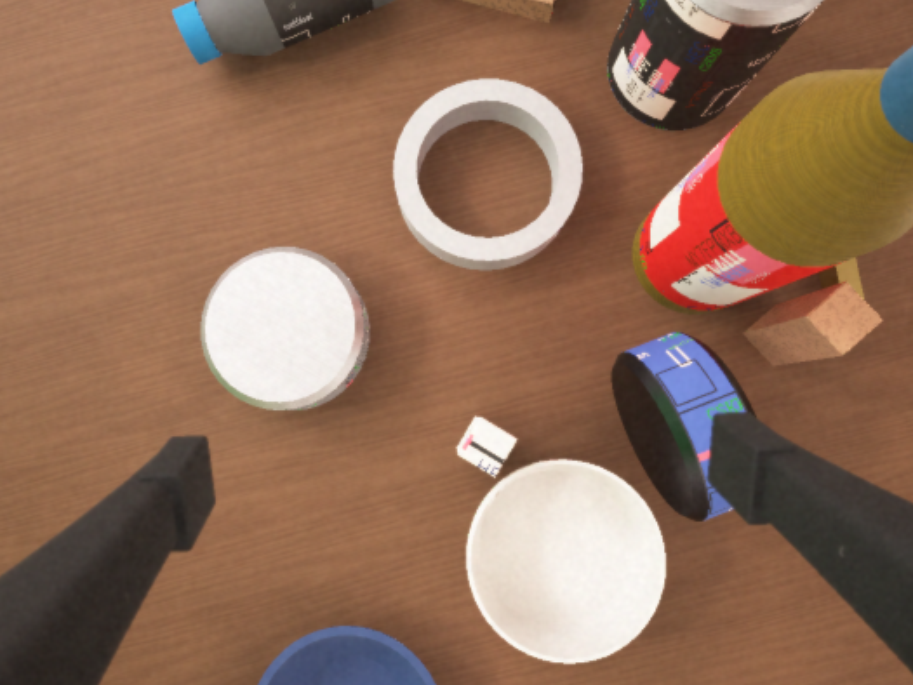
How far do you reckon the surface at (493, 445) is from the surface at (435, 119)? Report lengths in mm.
179
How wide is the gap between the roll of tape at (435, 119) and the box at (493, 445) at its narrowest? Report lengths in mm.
82
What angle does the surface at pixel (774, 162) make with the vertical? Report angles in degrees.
27
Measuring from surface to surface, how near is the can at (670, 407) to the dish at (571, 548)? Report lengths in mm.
11
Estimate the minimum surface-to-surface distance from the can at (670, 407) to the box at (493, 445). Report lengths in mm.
60
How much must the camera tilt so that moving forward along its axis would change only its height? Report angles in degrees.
6
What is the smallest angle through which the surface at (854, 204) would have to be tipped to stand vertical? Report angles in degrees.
27
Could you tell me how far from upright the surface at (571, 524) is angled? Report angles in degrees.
90
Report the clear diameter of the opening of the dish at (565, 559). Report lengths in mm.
90
